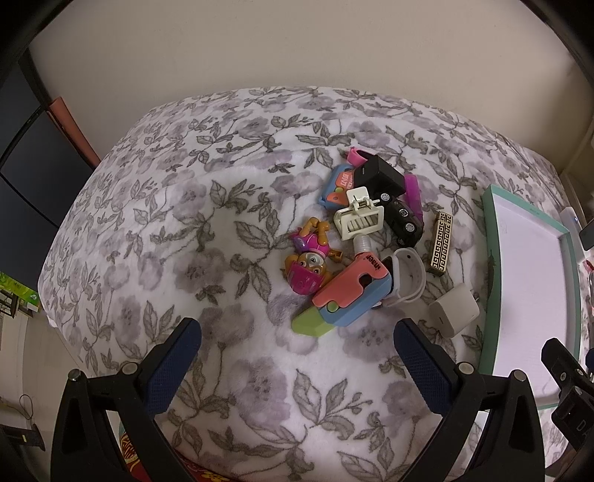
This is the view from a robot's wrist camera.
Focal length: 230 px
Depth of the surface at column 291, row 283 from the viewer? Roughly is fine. approximately 206 millimetres
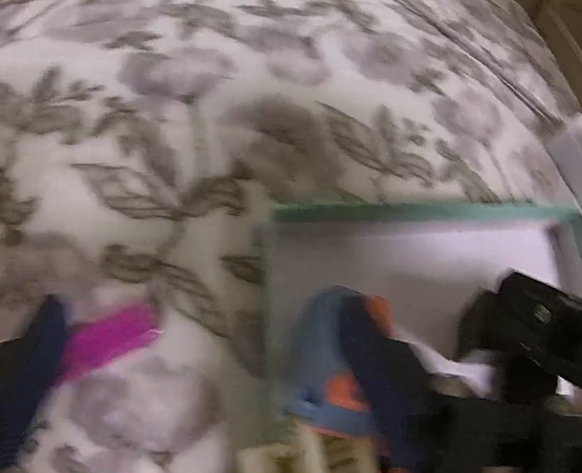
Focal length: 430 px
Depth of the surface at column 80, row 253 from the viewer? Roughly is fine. approximately 190 millimetres
